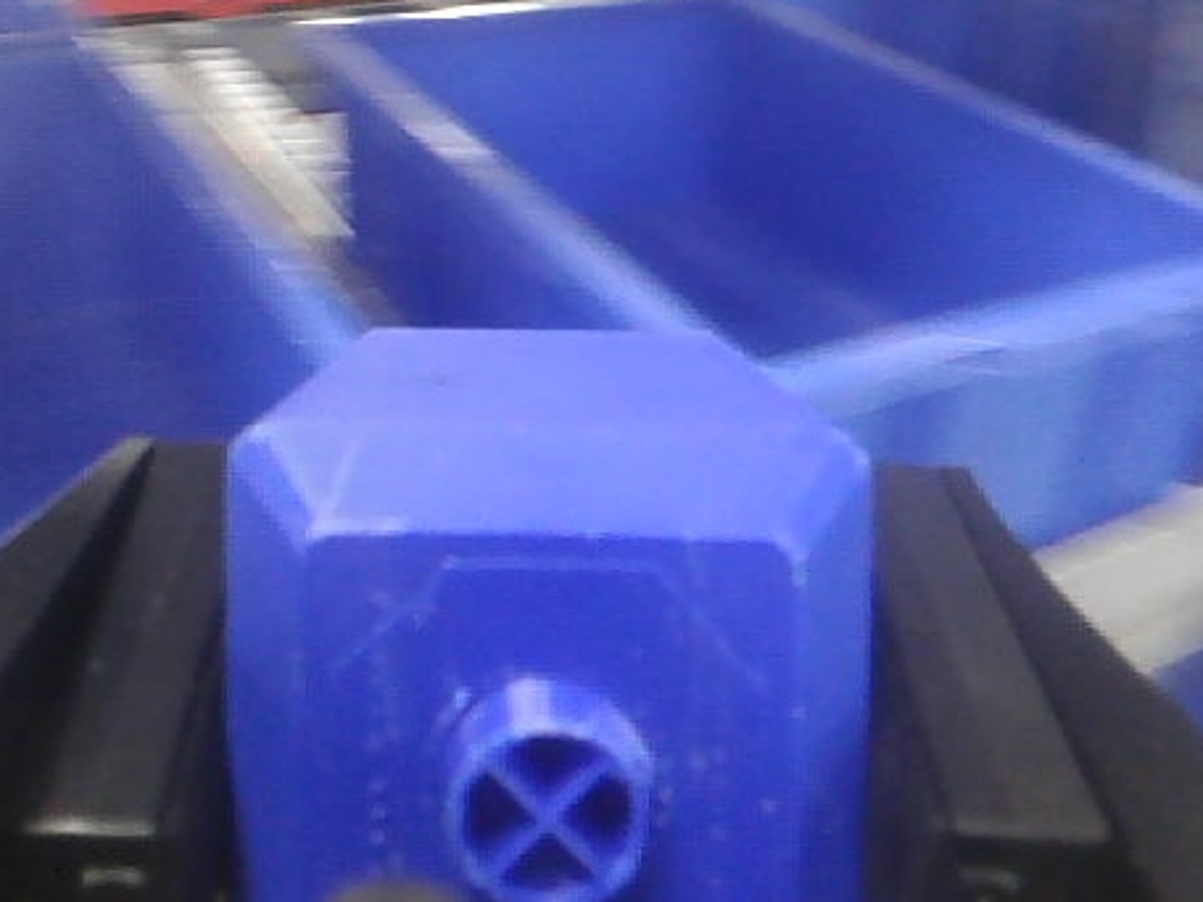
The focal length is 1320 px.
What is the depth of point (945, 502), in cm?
10.5
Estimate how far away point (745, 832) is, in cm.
8.3
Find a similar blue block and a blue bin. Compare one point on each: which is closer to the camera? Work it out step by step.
Similar blue block: pixel (550, 571), depth ≈ 7.9 cm
Blue bin: pixel (895, 272), depth ≈ 84.0 cm
Comparison: 7.9 < 84.0
Answer: similar blue block
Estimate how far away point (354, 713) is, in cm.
8.1
